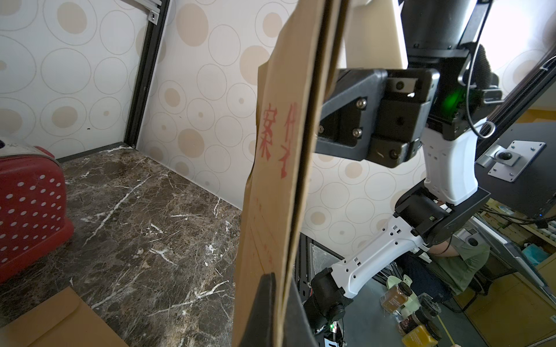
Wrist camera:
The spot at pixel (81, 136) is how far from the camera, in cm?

around 57.1 cm

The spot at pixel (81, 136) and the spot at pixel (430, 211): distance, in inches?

around 35.8 in

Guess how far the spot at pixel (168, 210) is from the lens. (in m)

around 0.555 m

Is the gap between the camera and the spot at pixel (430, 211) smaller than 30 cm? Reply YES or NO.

NO

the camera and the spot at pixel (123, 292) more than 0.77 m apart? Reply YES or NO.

NO

